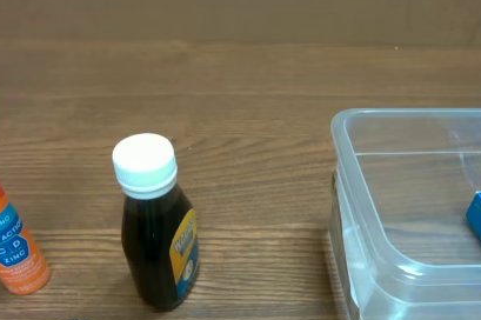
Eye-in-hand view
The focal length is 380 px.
Measured across, the white cap seen at (145, 164) comes to 0.03 m.
The picture puts the white cap seen at (145, 164) at a depth of 0.18 m.
